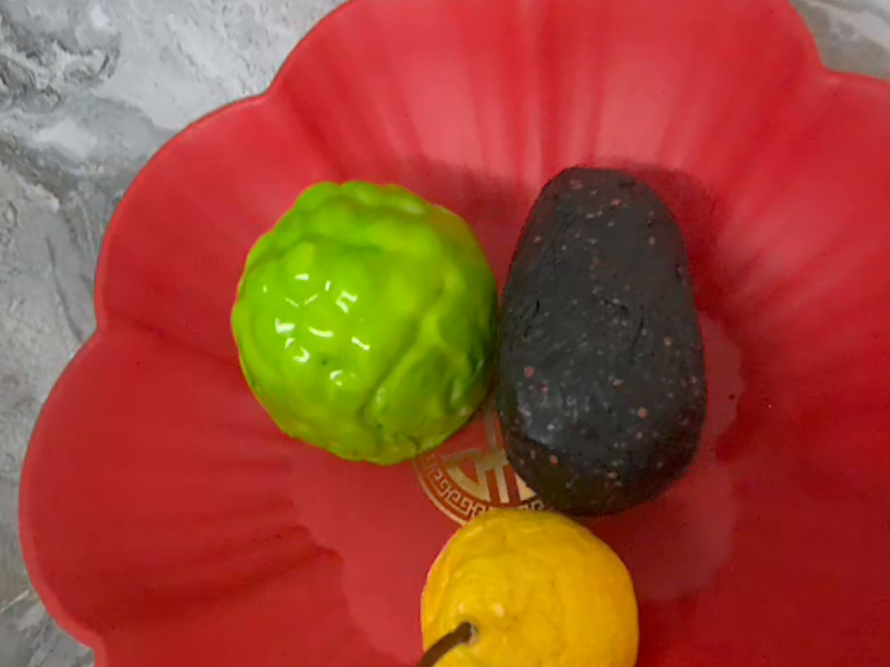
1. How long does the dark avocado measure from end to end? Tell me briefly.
The overall length of the dark avocado works out to 8.4 cm.
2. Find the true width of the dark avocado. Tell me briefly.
The width across the dark avocado works out to 4.7 cm.
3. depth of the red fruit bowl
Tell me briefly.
Looking through the camera, the red fruit bowl is about 19.6 cm away.
